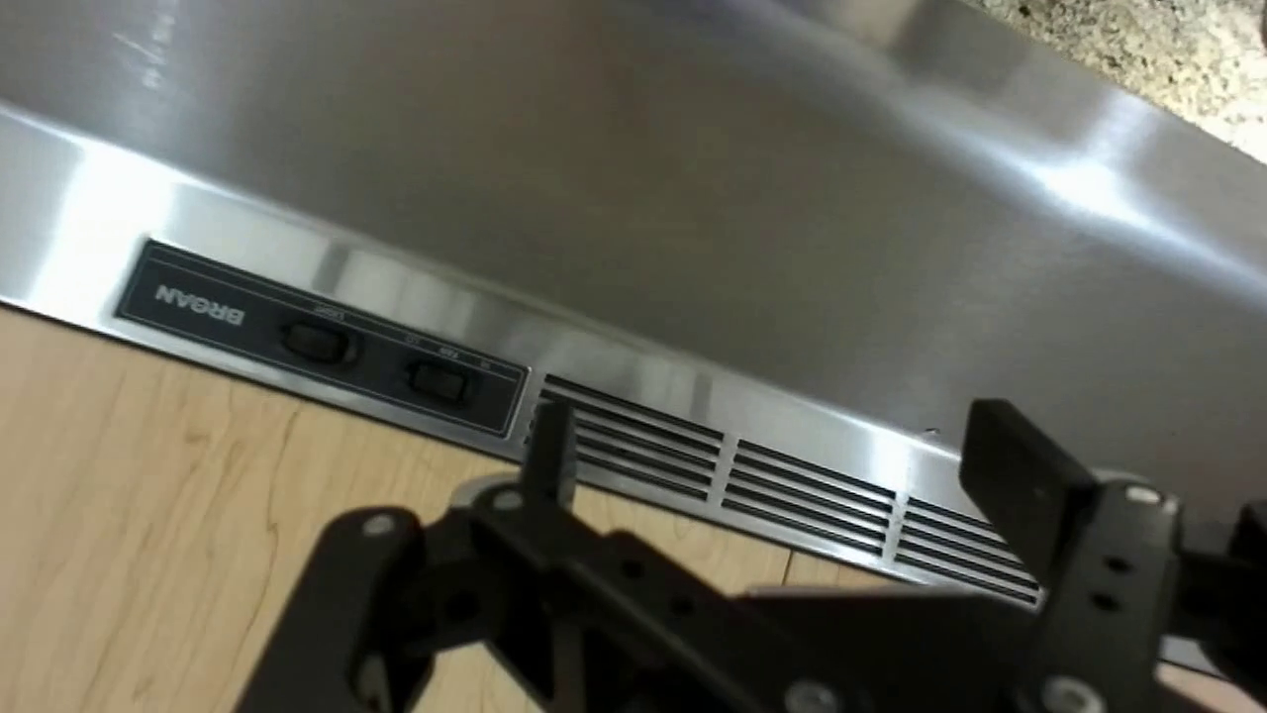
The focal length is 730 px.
Question: To grasp the dark control panel, what opening width is needed in inches? Digits only.
Answer: 1.2

